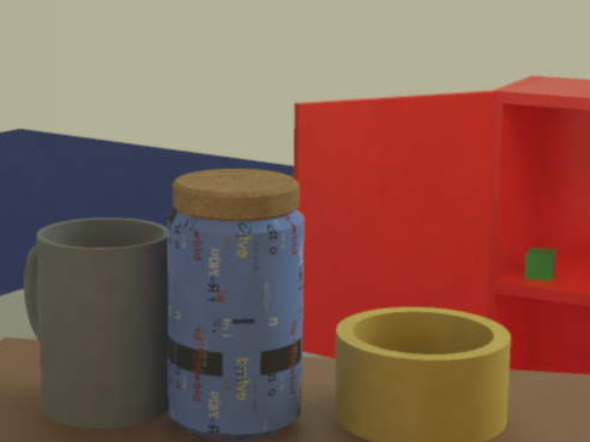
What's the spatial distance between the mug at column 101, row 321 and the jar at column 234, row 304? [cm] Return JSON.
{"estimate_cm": 7.5}
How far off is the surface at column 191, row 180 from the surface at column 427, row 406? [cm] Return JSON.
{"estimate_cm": 16.8}
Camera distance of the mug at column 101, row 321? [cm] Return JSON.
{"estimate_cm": 73.9}
